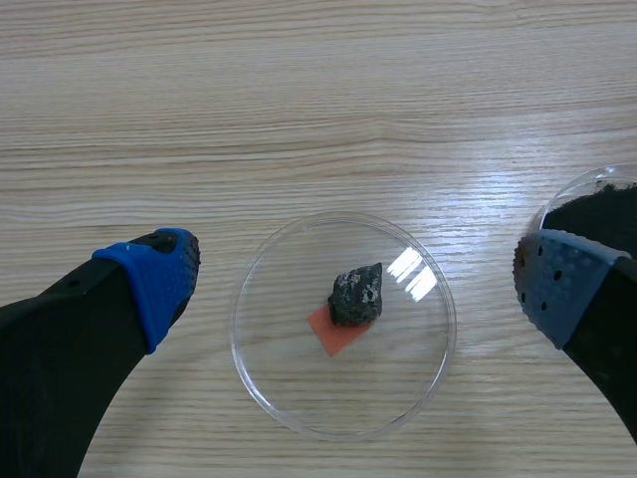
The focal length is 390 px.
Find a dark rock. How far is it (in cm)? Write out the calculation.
Position in the image: (354, 303)
Edges: (355, 270), (355, 325)
Apparent size = 325 − 270 = 55 px
True size ≈ 2.2 cm
Depth = focal length × true size / apparent size = 390 × 2.2 / 55 = 15.6 cm
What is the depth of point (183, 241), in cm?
10.4
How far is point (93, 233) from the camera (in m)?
0.190
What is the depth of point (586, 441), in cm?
15.0
